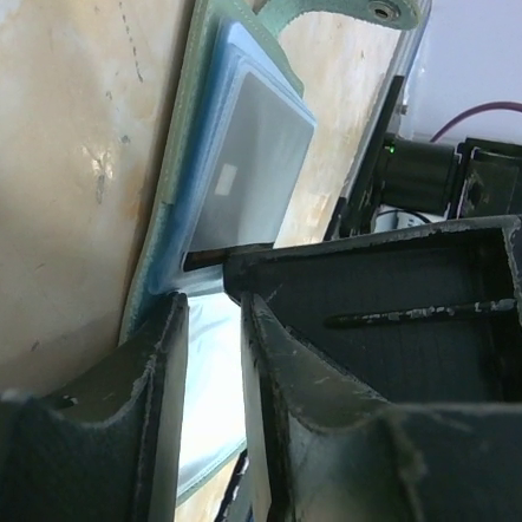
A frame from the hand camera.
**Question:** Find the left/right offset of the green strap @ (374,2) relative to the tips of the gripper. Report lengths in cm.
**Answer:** 4.8 right

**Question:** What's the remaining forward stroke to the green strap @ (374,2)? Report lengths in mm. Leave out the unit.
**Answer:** 68

